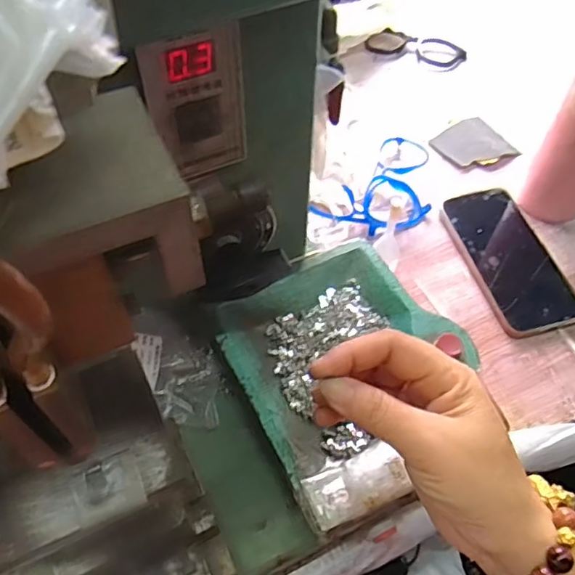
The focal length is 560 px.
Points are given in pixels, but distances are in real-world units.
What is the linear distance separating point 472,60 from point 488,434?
59.3 centimetres

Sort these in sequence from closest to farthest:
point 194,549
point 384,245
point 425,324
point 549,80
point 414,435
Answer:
point 414,435 < point 194,549 < point 425,324 < point 384,245 < point 549,80

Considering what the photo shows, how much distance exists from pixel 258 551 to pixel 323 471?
0.067 metres

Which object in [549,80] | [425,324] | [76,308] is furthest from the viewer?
[549,80]

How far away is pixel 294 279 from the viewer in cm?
44.3

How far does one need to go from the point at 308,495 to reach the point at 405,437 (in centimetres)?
10.4

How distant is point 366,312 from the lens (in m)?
0.432

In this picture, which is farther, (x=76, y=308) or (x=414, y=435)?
(x=414, y=435)

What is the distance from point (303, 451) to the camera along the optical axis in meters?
0.366

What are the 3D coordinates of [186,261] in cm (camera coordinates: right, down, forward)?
(-3.2, -0.8, 17.6)

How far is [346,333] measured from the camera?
420mm

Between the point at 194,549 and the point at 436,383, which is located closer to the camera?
the point at 436,383

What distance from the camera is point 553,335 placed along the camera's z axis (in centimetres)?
49.7

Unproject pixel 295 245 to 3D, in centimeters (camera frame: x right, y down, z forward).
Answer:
(0.7, -3.3, 44.4)

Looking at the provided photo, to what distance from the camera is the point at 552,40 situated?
70.4 cm

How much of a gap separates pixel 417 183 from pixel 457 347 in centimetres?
24.7

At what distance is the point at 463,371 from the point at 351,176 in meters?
0.336

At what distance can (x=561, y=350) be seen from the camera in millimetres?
487

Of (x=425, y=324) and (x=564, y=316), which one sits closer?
(x=425, y=324)

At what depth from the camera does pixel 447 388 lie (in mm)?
286

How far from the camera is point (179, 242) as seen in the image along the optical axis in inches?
6.65

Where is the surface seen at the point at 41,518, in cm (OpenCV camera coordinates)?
(-10.3, 9.7, 23.4)

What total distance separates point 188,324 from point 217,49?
21.4 centimetres
